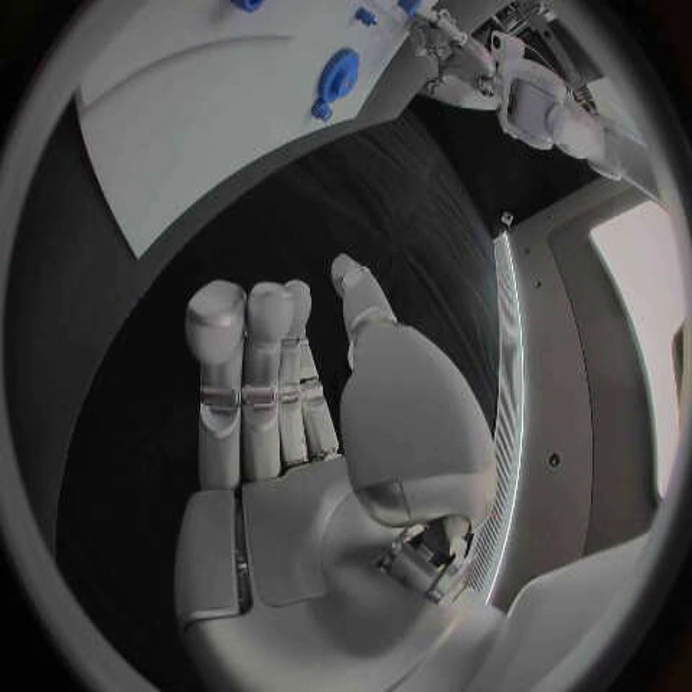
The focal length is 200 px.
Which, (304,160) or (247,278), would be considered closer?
(247,278)

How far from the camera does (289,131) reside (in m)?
0.168

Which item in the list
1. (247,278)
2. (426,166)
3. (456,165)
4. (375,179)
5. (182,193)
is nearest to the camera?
(182,193)

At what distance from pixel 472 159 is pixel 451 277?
1.691 m

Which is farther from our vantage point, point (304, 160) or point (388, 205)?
point (388, 205)

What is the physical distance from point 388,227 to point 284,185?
1.674 feet

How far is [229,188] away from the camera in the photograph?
0.172 meters

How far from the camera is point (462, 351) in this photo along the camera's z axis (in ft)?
3.366

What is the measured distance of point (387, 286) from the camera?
2.577ft

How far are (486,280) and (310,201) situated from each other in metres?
1.748

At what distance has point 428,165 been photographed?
1.357 m

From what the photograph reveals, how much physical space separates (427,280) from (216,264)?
0.954 meters

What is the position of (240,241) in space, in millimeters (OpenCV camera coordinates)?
(-307, -256, 519)

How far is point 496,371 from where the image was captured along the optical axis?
130.6cm

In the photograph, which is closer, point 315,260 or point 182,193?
point 182,193

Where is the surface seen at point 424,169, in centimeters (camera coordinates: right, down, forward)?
(70.1, -117.7, 127.9)

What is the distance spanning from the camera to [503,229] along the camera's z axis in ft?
6.217

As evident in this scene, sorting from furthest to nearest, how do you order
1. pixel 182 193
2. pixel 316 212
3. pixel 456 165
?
pixel 456 165
pixel 316 212
pixel 182 193

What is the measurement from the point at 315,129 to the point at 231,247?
41.9cm

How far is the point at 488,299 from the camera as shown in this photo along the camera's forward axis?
145.6cm

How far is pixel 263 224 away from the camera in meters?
0.565

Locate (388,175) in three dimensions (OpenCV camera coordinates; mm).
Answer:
(289, -820, 977)

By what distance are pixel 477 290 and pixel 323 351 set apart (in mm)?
1443
